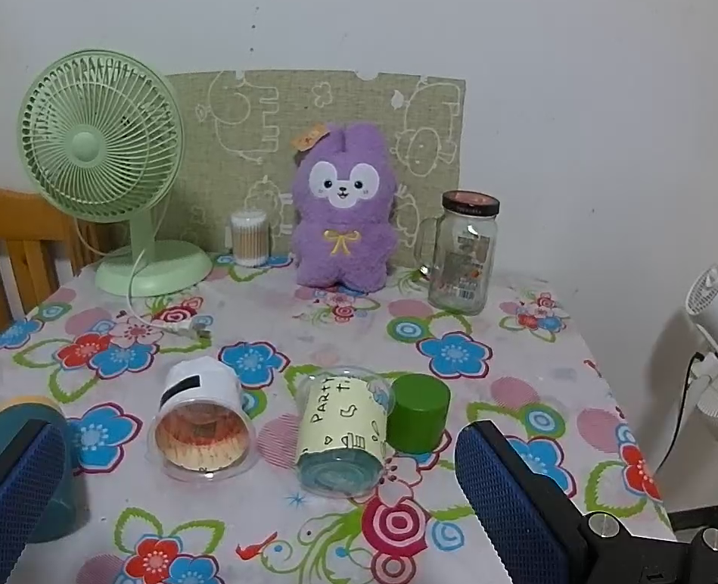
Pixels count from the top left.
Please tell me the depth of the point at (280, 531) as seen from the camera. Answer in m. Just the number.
0.284
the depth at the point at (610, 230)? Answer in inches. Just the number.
26.8
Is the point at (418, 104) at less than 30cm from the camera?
no
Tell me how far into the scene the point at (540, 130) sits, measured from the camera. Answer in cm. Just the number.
62.6
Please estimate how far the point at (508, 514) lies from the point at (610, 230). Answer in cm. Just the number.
71.9
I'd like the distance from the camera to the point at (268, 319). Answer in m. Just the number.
0.544
